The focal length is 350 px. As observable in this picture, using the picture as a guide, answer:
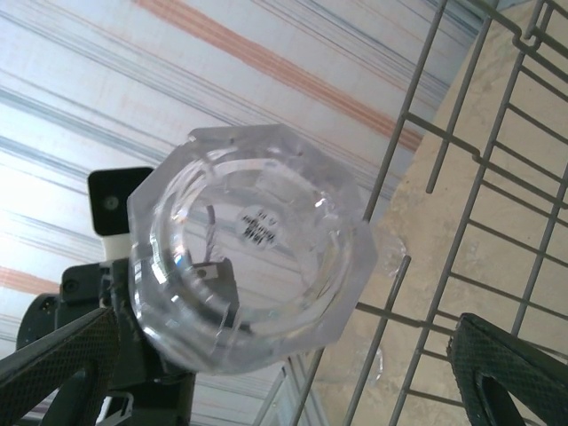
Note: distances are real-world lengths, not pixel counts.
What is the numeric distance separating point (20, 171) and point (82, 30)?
0.246 meters

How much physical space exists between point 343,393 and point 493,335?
1.778 feet

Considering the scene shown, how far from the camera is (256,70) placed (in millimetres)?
587

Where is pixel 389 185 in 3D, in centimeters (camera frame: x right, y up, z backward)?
(21.1, 5.1, -68.8)

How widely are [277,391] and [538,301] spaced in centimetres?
57.7

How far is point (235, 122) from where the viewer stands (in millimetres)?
604

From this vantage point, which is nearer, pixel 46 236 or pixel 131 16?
pixel 131 16

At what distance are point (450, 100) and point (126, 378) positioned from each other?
1.999ft

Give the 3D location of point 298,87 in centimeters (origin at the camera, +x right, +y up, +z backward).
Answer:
(2.9, 21.5, -60.7)

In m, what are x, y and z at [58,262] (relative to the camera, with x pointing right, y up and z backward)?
(-0.398, -0.091, -0.617)

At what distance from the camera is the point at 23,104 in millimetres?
537

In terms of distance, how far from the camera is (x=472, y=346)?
0.275 ft

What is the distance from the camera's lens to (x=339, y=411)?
0.542m

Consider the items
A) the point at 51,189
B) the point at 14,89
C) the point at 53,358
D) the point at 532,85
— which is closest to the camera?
the point at 53,358

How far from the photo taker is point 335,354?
608 mm

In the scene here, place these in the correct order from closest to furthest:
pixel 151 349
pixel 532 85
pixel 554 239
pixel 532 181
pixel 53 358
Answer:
pixel 53 358 → pixel 151 349 → pixel 554 239 → pixel 532 181 → pixel 532 85

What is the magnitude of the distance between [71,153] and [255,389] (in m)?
0.608

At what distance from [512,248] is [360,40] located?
419mm

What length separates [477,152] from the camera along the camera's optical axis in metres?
0.237

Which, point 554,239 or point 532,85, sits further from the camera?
point 532,85

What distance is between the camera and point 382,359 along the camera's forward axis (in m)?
0.500

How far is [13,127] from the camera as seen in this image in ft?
1.784

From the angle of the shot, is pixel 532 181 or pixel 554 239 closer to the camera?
pixel 554 239
